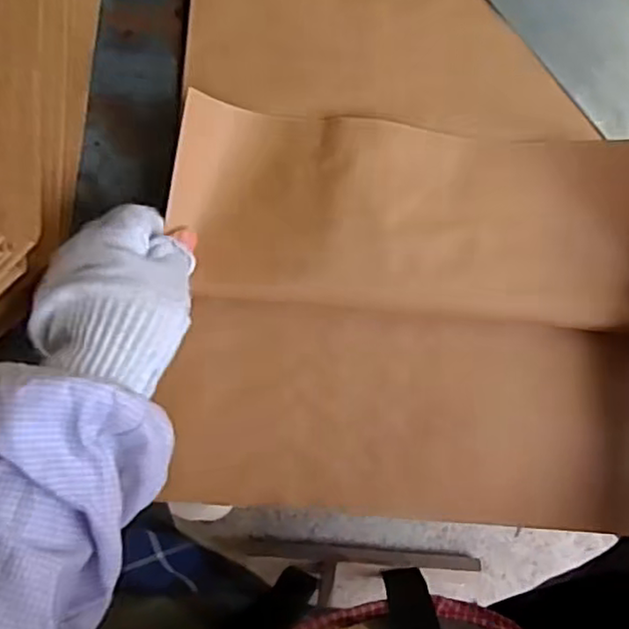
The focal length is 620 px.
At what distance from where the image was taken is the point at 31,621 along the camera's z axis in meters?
0.301

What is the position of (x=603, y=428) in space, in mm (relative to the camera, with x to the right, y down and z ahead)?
(205, 81, 401)

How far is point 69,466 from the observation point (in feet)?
1.078

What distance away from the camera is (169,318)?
38.2 centimetres

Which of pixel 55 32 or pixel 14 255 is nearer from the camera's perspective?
pixel 14 255

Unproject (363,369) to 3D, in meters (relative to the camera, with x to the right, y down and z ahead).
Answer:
(0.037, 0.039, 0.420)

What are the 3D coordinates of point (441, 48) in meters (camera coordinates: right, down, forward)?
(0.093, -0.183, 0.437)

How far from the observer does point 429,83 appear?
43.4 centimetres

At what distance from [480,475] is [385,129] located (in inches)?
9.72

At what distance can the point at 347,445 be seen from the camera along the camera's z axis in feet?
1.380

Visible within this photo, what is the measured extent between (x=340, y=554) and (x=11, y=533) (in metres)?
0.584

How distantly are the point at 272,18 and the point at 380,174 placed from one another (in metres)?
0.130

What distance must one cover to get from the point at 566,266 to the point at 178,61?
0.298 meters

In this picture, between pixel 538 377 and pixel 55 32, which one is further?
pixel 55 32

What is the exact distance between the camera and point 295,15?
452 mm

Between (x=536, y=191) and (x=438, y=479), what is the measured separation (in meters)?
0.210

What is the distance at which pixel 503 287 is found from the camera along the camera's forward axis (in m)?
0.407

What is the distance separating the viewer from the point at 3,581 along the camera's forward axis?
0.999 feet

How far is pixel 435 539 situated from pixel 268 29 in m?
0.676

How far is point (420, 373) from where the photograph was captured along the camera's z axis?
0.415 meters

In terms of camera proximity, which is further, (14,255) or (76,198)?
(76,198)
